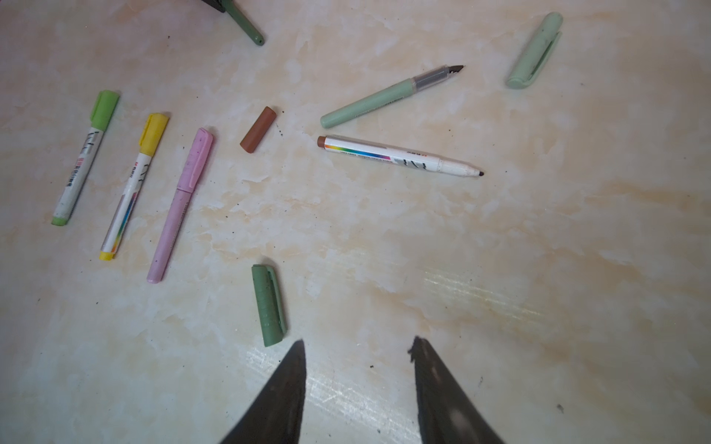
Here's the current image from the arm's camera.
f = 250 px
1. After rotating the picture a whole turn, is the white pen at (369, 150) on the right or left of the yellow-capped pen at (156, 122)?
Right
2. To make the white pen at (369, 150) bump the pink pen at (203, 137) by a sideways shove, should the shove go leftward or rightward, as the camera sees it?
Leftward
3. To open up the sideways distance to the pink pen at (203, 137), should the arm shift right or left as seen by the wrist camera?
Right
